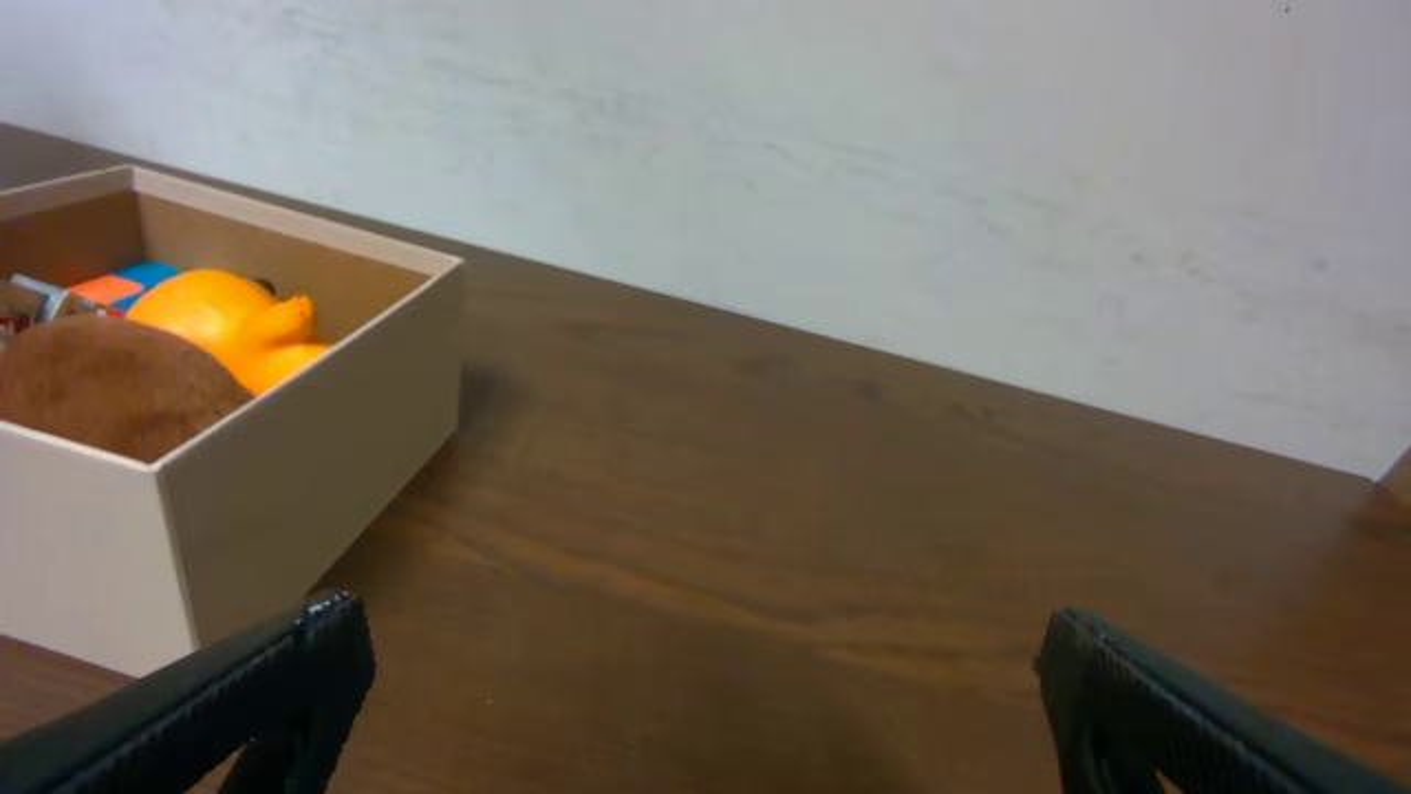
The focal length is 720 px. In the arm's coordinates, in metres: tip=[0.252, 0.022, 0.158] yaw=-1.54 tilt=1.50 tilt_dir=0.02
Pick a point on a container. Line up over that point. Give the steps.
Container: at (287, 477)
Spot straight below the gripper: below the image
Gap right in the image ~ -0.136 m
Gap up in the image ~ 0.144 m
Image right, in the arm's axes = (cos(yaw), sin(yaw)) = (cos(-1.54), sin(-1.54)) = (0.031, -1.000)
Image up, in the arm's axes = (-sin(yaw), cos(yaw)) = (1.000, 0.031)
Move = gap right * image right + gap up * image up = -0.136 * (0.031, -1.000) + 0.144 * (1.000, 0.031) = (0.140, 0.140) m
Goal = tip + move = (0.252, 0.022) + (0.140, 0.140) = (0.392, 0.162) m
Length of the move = sqrt(0.140**2 + 0.140**2) = 0.198 m
Lined up before the move (within 0.02 m)? 0.198 >= 0.02, so no
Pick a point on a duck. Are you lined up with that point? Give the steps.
Duck: at (234, 320)
Spot straight below the gripper: below the image
Gap right in the image ~ -0.196 m
Gap up in the image ~ 0.224 m
Image right, in the arm's axes = (cos(yaw), sin(yaw)) = (cos(-1.54), sin(-1.54)) = (0.031, -1.000)
Image up, in the arm's axes = (-sin(yaw), cos(yaw)) = (1.000, 0.031)
Move = gap right * image right + gap up * image up = -0.196 * (0.031, -1.000) + 0.224 * (1.000, 0.031) = (0.218, 0.203) m
Goal = tip + move = (0.252, 0.022) + (0.218, 0.203) = (0.470, 0.225) m
Length of the move = sqrt(0.218**2 + 0.203**2) = 0.298 m
Lined up (within 0.02 m)? 0.298 >= 0.02, so no
